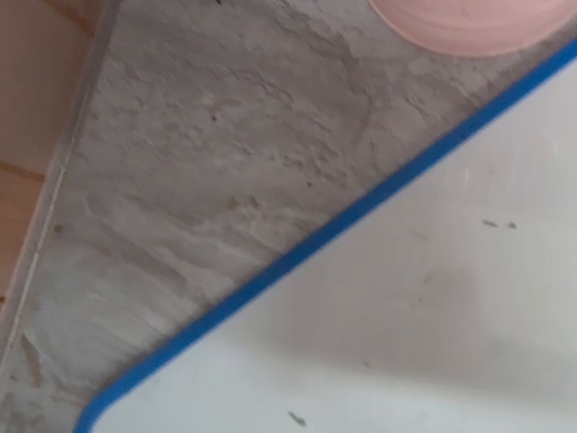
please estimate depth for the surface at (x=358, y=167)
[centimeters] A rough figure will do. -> 15 centimeters.
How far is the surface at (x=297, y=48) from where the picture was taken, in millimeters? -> 167 millimeters.
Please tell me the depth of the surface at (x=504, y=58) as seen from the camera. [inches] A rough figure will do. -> 6 inches.
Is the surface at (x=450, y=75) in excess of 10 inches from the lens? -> No.
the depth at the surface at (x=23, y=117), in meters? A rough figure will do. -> 0.22 meters.
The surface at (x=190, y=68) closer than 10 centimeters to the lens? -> No.
